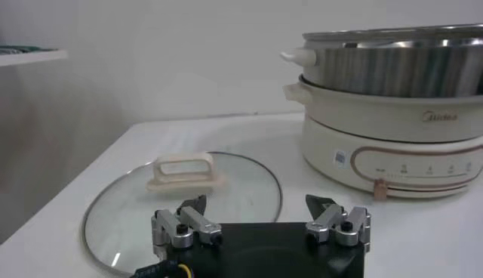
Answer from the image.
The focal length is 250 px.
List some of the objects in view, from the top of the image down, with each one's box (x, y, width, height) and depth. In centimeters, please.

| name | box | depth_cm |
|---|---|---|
| stainless steel steamer pot | [281, 24, 202, 73] | 26.2 |
| white electric cooker | [281, 25, 202, 173] | 29.7 |
| white shelf | [0, 50, 68, 16] | 41.8 |
| glass pot lid | [81, 152, 201, 124] | 31.6 |

